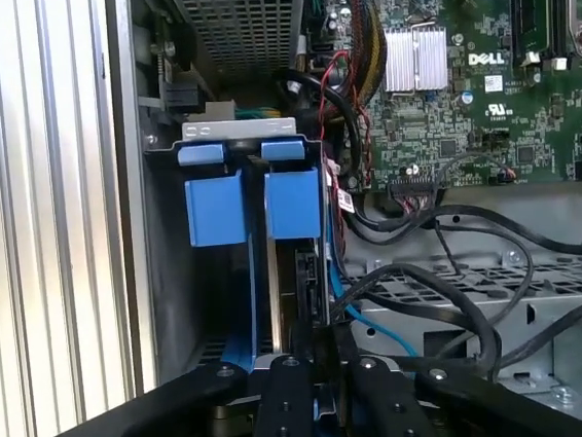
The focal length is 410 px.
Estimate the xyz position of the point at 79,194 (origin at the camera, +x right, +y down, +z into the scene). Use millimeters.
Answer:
(-162, -18, 309)

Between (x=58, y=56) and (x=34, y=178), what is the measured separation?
0.10m

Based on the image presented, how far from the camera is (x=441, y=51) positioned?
288mm

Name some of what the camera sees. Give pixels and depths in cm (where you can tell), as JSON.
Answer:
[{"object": "small black plug", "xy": [303, 276], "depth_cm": 16.7}, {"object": "green motherboard", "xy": [473, 97], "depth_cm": 29.7}, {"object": "dark perforated cage", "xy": [473, 291]}, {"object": "disk", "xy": [293, 204], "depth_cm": 15.9}]

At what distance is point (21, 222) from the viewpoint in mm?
307

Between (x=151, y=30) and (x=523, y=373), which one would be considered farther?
(x=523, y=373)

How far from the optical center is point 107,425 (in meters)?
0.08

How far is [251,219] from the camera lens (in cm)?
17.2

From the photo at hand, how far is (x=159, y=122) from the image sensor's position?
6.56 inches

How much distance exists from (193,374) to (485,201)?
27.8 cm

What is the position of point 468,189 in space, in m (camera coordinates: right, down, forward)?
(0.135, -0.022, 0.310)

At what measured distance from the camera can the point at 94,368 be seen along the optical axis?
0.32 m

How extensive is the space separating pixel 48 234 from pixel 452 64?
1.079 ft

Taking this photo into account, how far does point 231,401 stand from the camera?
100 millimetres

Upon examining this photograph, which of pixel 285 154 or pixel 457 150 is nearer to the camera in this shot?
pixel 285 154

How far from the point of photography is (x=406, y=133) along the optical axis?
0.30 m

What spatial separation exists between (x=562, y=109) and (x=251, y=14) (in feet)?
0.82

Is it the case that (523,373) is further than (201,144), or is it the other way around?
(523,373)
